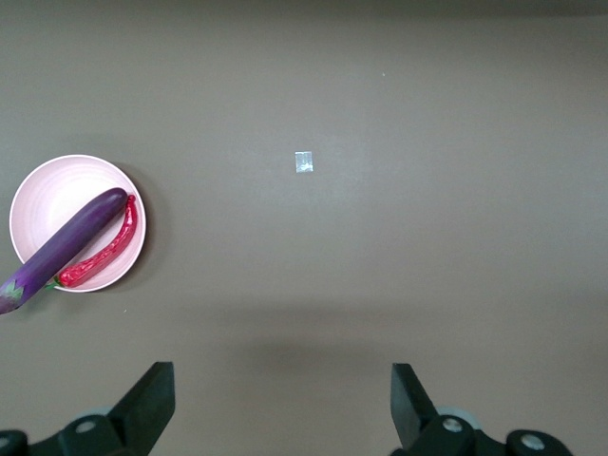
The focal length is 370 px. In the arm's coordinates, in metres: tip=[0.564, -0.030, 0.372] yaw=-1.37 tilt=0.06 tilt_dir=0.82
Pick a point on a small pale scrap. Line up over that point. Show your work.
Small pale scrap: at (302, 157)
Going straight down, the gripper lands at: (309, 263)
Gap right in the image ≈ -0.006 m
Gap up in the image ≈ 0.156 m
Image right, in the arm's axes = (cos(yaw), sin(yaw)) = (cos(-1.37), sin(-1.37)) = (0.199, -0.980)
Image up, in the arm's axes = (-sin(yaw), cos(yaw)) = (0.980, 0.199)
Move = gap right × image right + gap up × image up = -0.006 × (0.199, -0.980) + 0.156 × (0.980, 0.199) = (0.152, 0.037) m
New position = tip + move = (0.564, -0.030) + (0.152, 0.037) = (0.716, 0.007) m
Distance to move = √(0.152² + 0.037²) = 0.156 m
Already lined up (within 0.02 m)? 0.156 ≥ 0.02, so no
